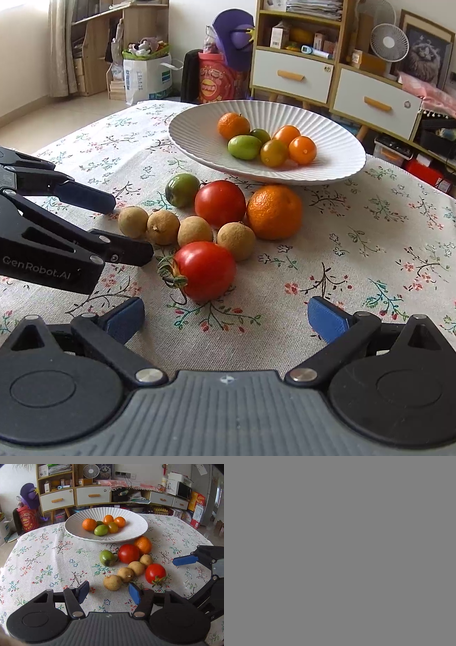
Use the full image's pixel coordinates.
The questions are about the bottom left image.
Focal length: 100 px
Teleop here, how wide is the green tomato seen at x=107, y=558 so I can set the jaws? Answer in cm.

About 3 cm

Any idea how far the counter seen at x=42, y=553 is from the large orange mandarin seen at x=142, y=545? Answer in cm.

About 23 cm

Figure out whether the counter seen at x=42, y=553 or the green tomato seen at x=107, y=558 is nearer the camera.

The green tomato

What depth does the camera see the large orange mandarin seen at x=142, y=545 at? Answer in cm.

About 19 cm

